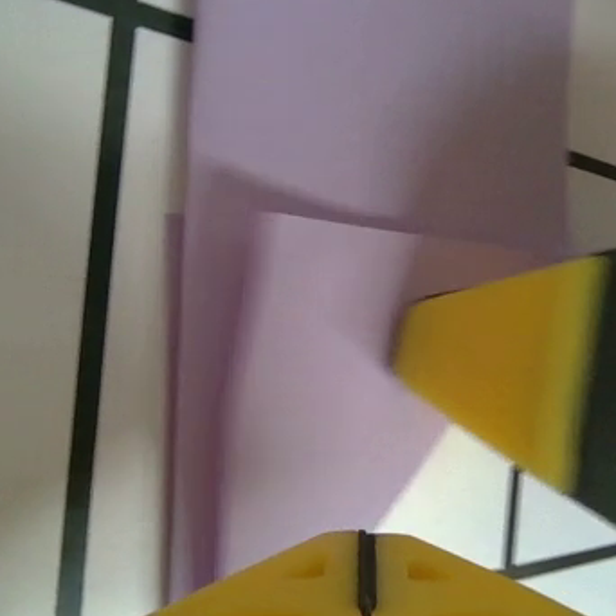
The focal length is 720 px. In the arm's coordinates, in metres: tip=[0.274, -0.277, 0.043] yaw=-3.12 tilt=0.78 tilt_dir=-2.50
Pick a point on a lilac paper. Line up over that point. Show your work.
Lilac paper: at (386, 13)
Going straight down, the gripper lands at: (233, 502)
Error right in the image ≈ 0.033 m
Error up in the image ≈ 0.089 m
Image right, in the arm's axes = (cos(yaw), sin(yaw)) = (cos(-3.12), sin(-3.12)) = (-1.000, -0.022)
Image up, in the arm's axes = (-sin(yaw), cos(yaw)) = (0.022, -1.000)
Move = error right × image right + error up × image up = 0.033 × (-1.000, -0.022) + 0.089 × (0.022, -1.000) = (-0.031, -0.090) m
Goal = tip + move = (0.274, -0.277) + (-0.031, -0.090) = (0.243, -0.367) m
Distance to move = √((-0.031)² + (-0.090)²) = 0.095 m
Lined up before the move (within 0.02 m)? 0.095 ≥ 0.02, so no
